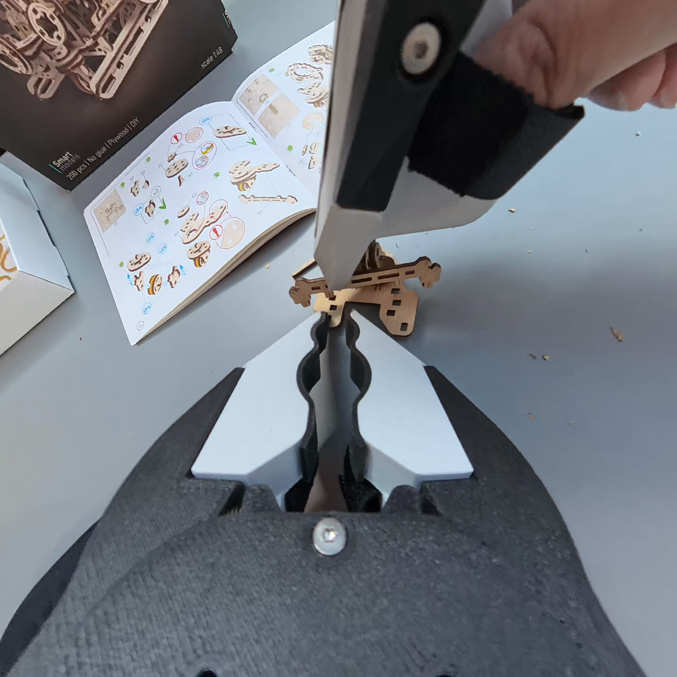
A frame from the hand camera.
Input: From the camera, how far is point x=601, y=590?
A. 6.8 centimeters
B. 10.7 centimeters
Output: B.
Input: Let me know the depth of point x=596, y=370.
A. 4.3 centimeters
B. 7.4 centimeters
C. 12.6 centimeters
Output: C.
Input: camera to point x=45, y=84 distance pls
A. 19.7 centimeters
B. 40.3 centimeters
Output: A.
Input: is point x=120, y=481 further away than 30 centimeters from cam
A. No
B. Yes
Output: A.
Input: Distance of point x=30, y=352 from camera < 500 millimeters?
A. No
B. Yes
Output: B.
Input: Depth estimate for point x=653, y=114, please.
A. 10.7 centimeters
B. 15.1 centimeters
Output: B.
